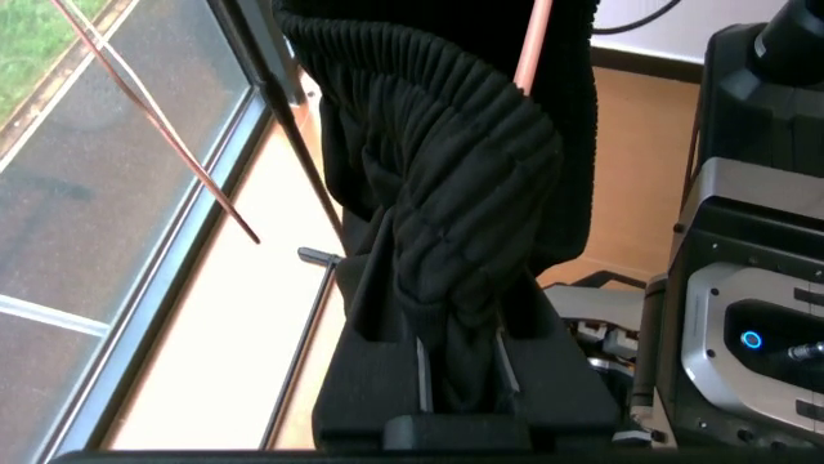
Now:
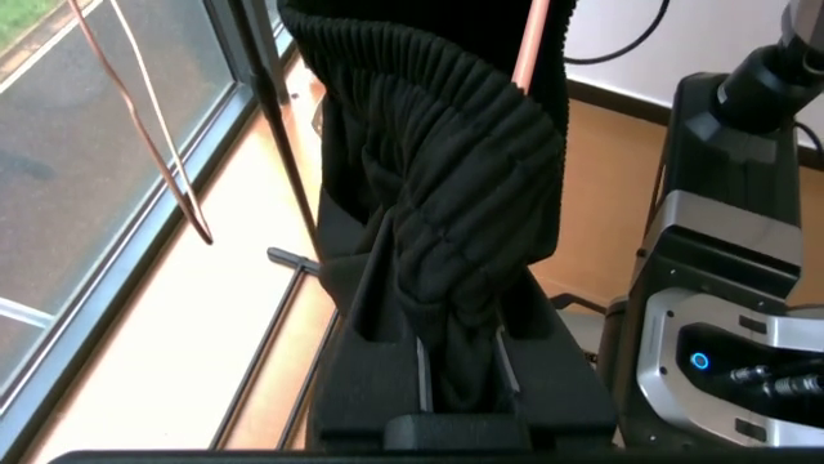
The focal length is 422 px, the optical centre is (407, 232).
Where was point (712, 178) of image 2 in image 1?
[754, 141]
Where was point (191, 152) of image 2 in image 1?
[217, 159]
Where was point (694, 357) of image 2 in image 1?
[745, 336]
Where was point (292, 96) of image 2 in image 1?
[309, 94]
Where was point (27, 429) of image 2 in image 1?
[96, 434]
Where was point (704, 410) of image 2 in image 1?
[760, 393]
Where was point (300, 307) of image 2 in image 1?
[335, 303]
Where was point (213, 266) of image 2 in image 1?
[249, 270]
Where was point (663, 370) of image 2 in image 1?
[710, 353]
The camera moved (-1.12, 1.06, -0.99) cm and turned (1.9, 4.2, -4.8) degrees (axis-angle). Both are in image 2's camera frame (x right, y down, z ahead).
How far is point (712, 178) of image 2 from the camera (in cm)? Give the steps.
Same point in image 1: (754, 141)
Lens distortion: small
With the camera's turn undone = (754, 141) rotated by (-1.9, -4.2, 4.8) degrees = (709, 186)
Parallax in y = 186 − 178 = 8 px, too small to triangulate
Estimated depth ≈ 49.7 cm
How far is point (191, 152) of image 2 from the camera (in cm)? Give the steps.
Same point in image 1: (217, 159)
Lens distortion: small
With the camera's turn undone = (217, 159) rotated by (-1.9, -4.2, 4.8) degrees = (186, 154)
Parallax in x = 186 − 191 = -5 px, too small to triangulate
Estimated depth ≈ 133.6 cm
